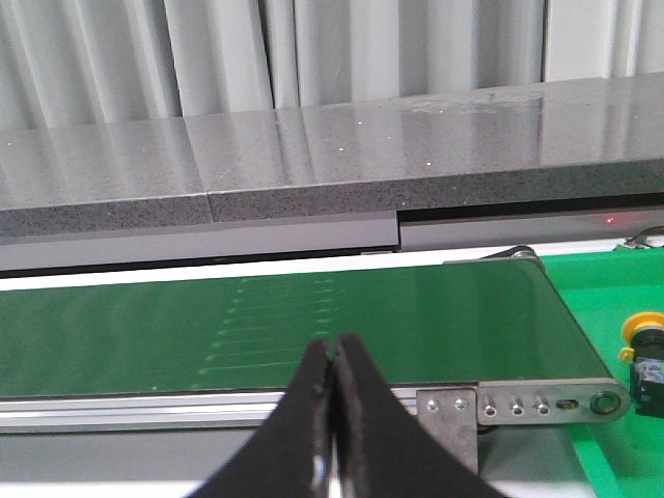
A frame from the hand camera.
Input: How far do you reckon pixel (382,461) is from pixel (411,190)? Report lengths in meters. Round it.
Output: Roughly 0.52 m in a straight line.
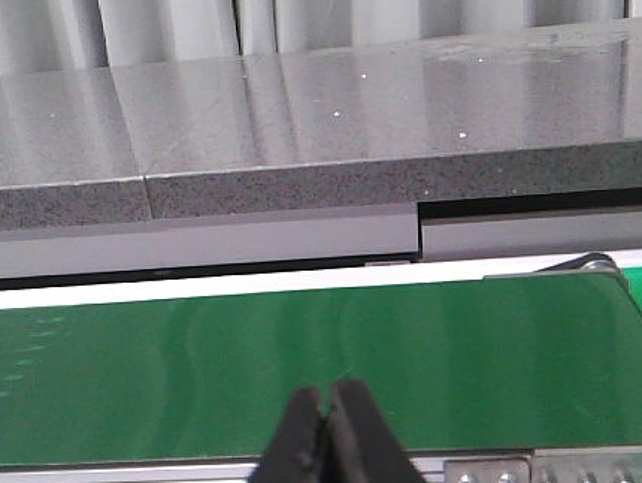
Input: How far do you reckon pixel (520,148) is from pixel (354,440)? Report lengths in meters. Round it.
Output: Roughly 0.50 m in a straight line.
